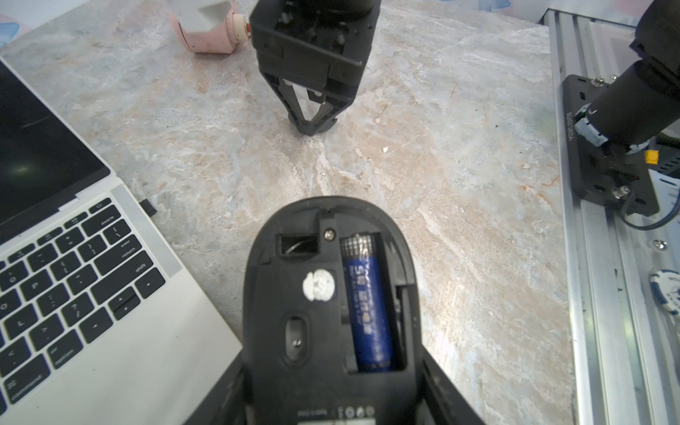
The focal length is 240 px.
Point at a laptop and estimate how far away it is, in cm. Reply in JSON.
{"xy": [119, 344], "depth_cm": 15.9}
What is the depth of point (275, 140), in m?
0.261
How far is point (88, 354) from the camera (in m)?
0.155
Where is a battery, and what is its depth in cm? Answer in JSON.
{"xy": [369, 322], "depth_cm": 7.3}
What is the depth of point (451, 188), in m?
0.240
